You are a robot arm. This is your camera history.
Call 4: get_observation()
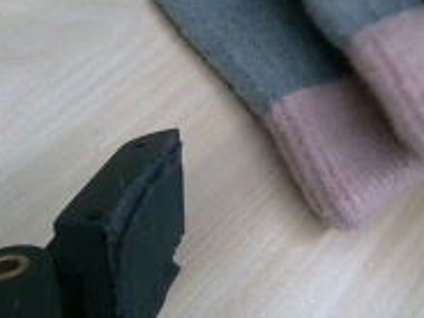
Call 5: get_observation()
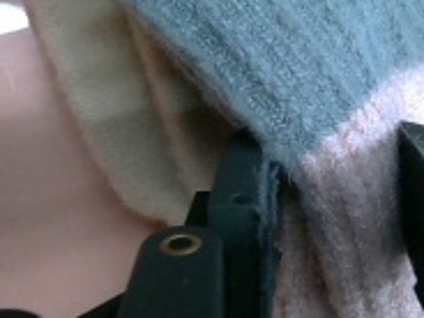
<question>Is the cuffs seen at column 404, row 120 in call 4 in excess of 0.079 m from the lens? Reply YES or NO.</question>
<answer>YES</answer>
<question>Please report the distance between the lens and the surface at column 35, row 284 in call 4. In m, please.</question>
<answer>about 0.068 m</answer>
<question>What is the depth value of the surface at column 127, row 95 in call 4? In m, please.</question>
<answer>about 0.177 m</answer>
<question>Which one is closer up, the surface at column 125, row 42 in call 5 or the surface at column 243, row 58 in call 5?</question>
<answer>the surface at column 243, row 58 in call 5</answer>
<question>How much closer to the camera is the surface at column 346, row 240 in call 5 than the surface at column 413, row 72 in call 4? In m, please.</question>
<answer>0.074 m</answer>
